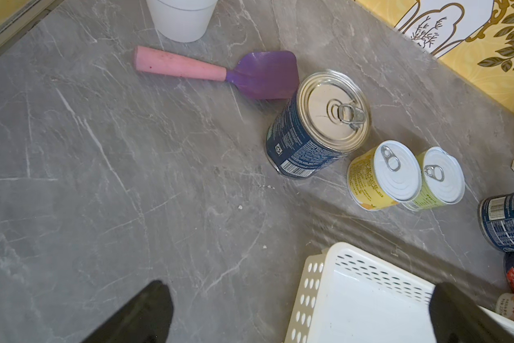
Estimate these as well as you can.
The pink-handled purple scoop at column 265, row 78 lies roughly 310 millimeters from the fingertips.
Measured left/right from the fingertips, the pink handle at column 153, row 61 sits 156 millimeters left.
In the gripper's frame, the pink handle at column 153, row 61 sits relative to its pointing line, up or down, at 26 millimeters up.
The forward offset of the pink handle at column 153, row 61 from the gripper's fingertips along the tool axis is 242 millimeters.
